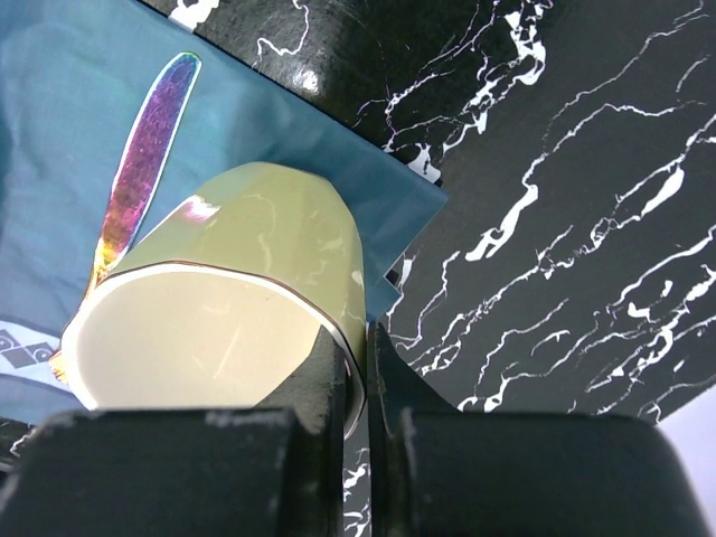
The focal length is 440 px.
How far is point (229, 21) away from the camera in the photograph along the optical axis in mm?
184

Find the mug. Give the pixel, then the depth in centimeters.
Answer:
(258, 235), 12.3 centimeters

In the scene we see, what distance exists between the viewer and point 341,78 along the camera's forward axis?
196mm

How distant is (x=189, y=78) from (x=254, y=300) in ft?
0.342

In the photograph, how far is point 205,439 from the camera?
3.3cm

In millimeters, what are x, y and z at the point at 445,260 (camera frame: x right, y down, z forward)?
(47, -7, 246)

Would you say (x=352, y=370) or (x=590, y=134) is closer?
(x=352, y=370)

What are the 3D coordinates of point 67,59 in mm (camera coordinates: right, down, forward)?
(-128, -93, 188)

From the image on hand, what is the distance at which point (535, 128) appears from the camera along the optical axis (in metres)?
0.208

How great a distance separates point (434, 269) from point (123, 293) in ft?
0.548

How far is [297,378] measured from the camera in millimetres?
95

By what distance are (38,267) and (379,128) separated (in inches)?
8.03

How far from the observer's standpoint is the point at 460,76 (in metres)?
0.196

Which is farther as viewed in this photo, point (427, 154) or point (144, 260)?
point (427, 154)

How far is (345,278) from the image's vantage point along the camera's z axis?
0.439 feet

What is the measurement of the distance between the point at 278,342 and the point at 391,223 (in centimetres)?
9.2

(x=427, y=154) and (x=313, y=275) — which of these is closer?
(x=313, y=275)

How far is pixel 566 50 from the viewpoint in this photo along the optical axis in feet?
0.625
